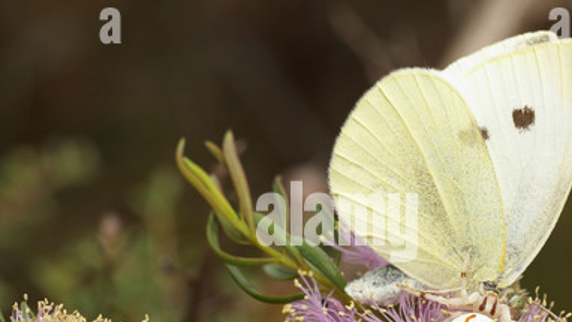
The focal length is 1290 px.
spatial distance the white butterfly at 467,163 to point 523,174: 0.007 m
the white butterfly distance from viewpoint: 0.152 m
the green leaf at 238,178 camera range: 0.138 m
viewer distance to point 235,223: 0.139 m
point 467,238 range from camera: 0.149 m
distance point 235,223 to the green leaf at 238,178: 0.005 m
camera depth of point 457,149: 0.153 m
